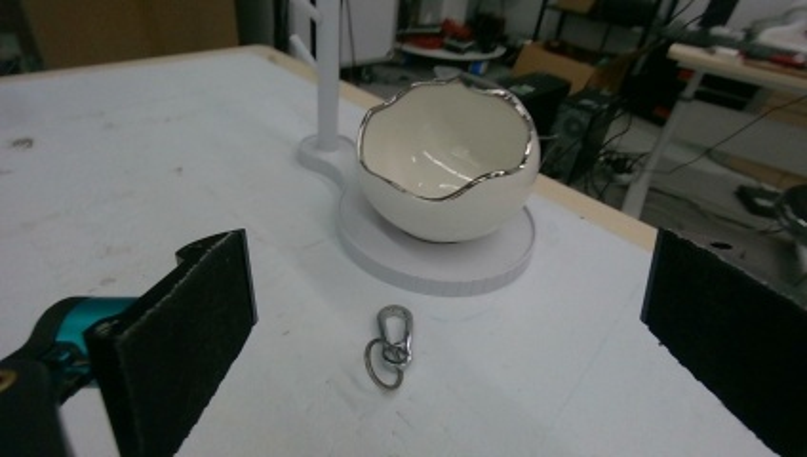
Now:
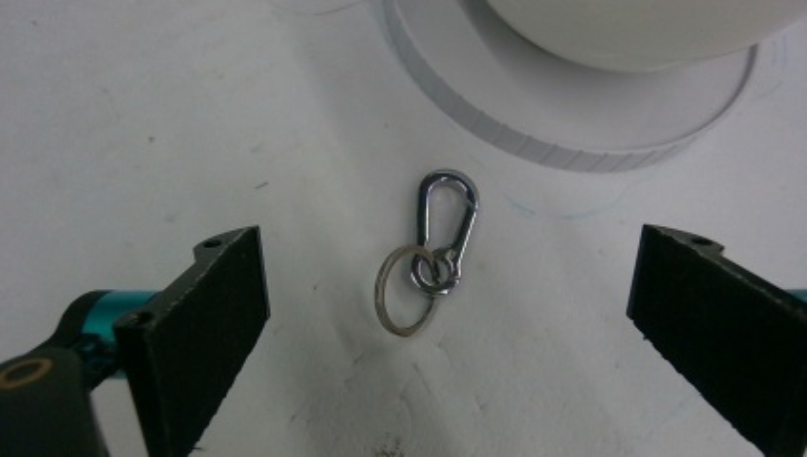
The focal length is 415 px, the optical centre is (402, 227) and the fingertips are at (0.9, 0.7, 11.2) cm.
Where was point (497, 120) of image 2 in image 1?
[412, 275]
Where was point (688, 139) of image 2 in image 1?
[514, 266]
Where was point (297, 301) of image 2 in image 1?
[317, 390]
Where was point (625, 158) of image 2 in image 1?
[485, 282]
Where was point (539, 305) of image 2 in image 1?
[463, 366]
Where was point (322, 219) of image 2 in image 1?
[325, 343]
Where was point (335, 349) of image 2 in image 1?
[346, 412]
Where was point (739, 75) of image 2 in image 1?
[529, 230]
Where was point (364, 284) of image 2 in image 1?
[357, 372]
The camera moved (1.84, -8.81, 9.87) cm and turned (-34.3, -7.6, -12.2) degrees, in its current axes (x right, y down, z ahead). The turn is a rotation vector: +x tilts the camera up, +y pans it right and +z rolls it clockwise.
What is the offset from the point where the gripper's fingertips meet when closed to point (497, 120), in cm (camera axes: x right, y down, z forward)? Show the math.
Match in image 1: (412, 275)
Lens distortion: small
Corrected for the turn = (412, 275) rotated by (34.3, 7.6, 12.2) degrees = (491, 18)
Shift in y = 18 - 120 = -102 px
Pixels from centre = 18 - 227 = -209 px
Depth = (focal length * move down - pixels from centre * move ahead) / shift = (415 * (-8.81) - (-209) * 9.87) / (-102) = (-3656.15 - (-2062.83)) / (-102) = -1593.32 / (-102) = 15.6 cm
Right of the camera = (x - centre x) * depth / focal length = (497 - 402) * 15.6 / 415 = 3.6 cm
Down from the camera = (y - centre y) * depth / focal length = (120 - 227) * 15.6 / 415 = -4.0 cm
Offset = (right, down, depth) - fingertips = (3.6, -4.0, 15.6) - (0.9, 0.7, 11.2) = (2.7, -4.7, 4.4) cm
Would closing now pinch that exact spot? no
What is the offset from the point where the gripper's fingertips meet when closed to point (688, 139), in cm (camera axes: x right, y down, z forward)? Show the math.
Match in image 1: (514, 266)
Lens distortion: small
Corrected for the turn = (514, 266) rotated by (34.3, 7.6, 12.2) degrees = (611, 31)
Shift in y = 31 - 139 = -108 px
Pixels from centre = 31 - 227 = -196 px
Depth = (focal length * move down - pixels from centre * move ahead) / shift = (415 * (-8.81) - (-196) * 9.87) / (-108) = (-3656.15 - (-1934.52)) / (-108) = -1721.63 / (-108) = 15.9 cm
Right of the camera = (x - centre x) * depth / focal length = (688 - 402) * 15.9 / 415 = 11.0 cm
Down from the camera = (y - centre y) * depth / focal length = (139 - 227) * 15.9 / 415 = -3.4 cm
Offset = (right, down, depth) - fingertips = (11.0, -3.4, 15.9) - (0.9, 0.7, 11.2) = (10.1, -4.1, 4.7) cm
Would closing now pinch that exact spot? no
